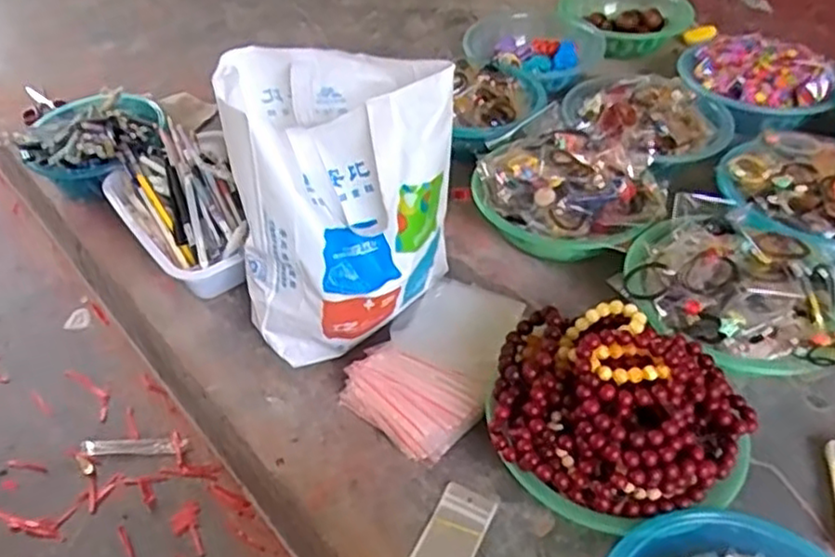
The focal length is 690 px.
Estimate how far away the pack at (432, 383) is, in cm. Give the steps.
Edges: (380, 431), (513, 298)
Actual span: about 21.0 cm
Apparent span = sqrt((513 - 380)^2 + (431 - 298)^2) = 188 px
Depth = focal length * actual span / apparent span = 690 * 21.0 / 188 = 77.1 cm
